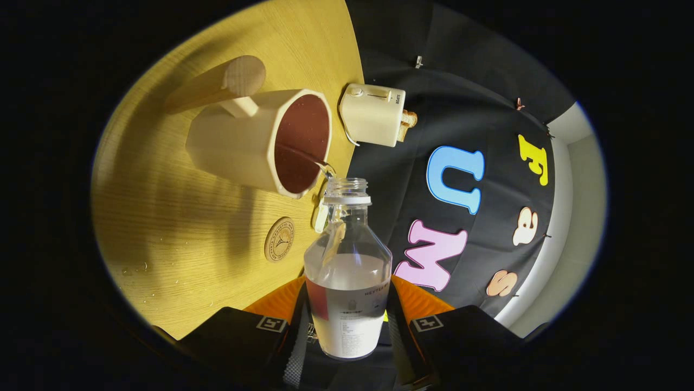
| distance between the small cream toaster at [373, 114] and the thin stream at [320, 163] | 339 mm |
| additional distance the small cream toaster at [373, 114] beyond the bottle at [348, 272] | 294 mm |
| camera depth of pixel [320, 133] | 134 mm |
| the thin stream at [320, 163] z distance from camera | 136 mm |
| the round wooden coaster at [280, 239] depth (from camera) | 274 mm |
| camera depth of the cup at [265, 141] | 71 mm |
| depth at pixel [219, 214] | 155 mm |
